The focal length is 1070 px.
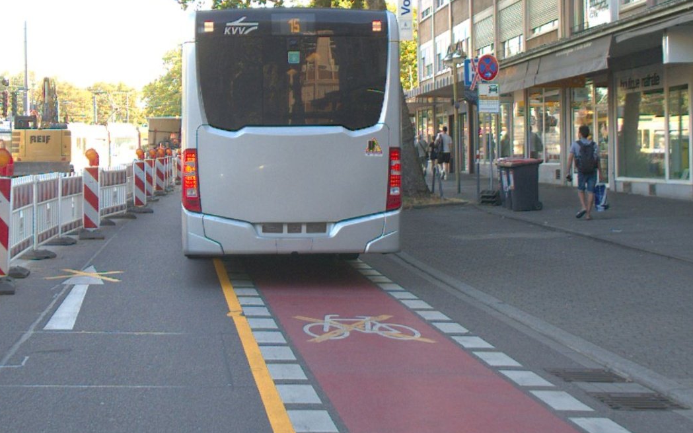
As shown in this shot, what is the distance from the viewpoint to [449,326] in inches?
384

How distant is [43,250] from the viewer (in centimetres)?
1485

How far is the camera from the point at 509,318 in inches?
409

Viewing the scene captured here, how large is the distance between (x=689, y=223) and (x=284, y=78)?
9.44 m

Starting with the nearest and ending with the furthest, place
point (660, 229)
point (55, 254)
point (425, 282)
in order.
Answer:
1. point (425, 282)
2. point (55, 254)
3. point (660, 229)

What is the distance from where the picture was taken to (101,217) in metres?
18.3

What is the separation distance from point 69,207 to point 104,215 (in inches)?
129

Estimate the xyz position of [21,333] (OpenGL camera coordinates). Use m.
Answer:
(-2.69, -0.93, -8.70)

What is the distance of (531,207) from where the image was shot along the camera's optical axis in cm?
2334

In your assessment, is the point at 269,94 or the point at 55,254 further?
the point at 55,254

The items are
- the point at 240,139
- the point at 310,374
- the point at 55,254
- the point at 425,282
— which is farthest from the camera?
the point at 55,254

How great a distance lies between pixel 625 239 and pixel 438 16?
34.3 m

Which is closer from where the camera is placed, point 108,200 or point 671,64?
point 108,200

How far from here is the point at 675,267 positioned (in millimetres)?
13468

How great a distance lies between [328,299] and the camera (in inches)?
443

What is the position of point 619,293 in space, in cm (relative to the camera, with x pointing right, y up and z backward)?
(285, -76, -1161)

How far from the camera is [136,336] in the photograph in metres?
8.71

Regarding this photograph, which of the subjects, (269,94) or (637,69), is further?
(637,69)

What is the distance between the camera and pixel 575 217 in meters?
20.6

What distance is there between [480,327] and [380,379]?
2686 millimetres

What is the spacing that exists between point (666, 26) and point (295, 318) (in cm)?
1283

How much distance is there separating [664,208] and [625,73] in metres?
6.89

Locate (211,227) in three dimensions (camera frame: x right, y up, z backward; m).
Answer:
(-1.46, -0.12, -11.52)
